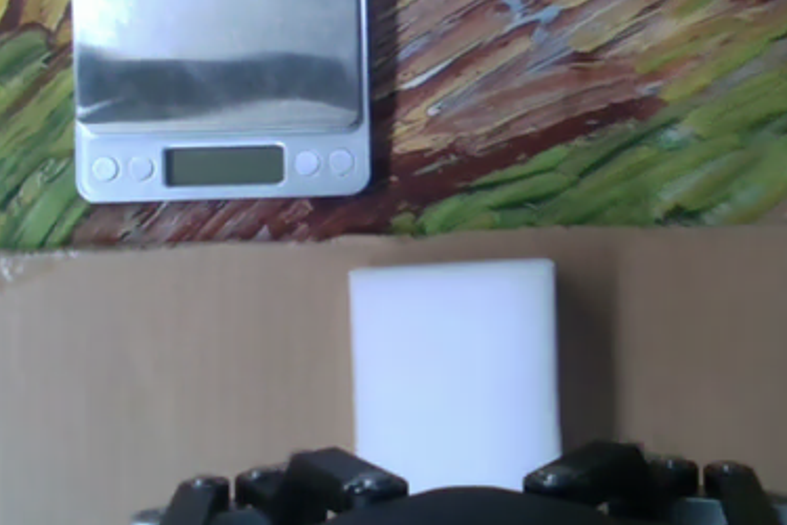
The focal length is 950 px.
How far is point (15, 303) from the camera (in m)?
0.345
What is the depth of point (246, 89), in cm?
33.8
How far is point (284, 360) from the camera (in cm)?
34.4
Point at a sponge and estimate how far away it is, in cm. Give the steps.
Position in the image: (456, 372)
Opposite edges: (354, 381), (557, 372)
Apparent size = sqrt((557 - 354)**2 + (381 - 372)**2) = 203 px
Real size ~ 6.8 cm
Depth = focal length * real size / apparent size = 950 * 6.8 / 203 = 31.8 cm
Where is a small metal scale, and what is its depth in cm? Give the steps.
Position in the image: (217, 22)
Opposite edges: (74, 28), (365, 19)
Apparent size = sqrt((365 - 74)**2 + (28 - 19)**2) = 291 px
Real size ~ 10.3 cm
Depth = focal length * real size / apparent size = 950 * 10.3 / 291 = 33.6 cm
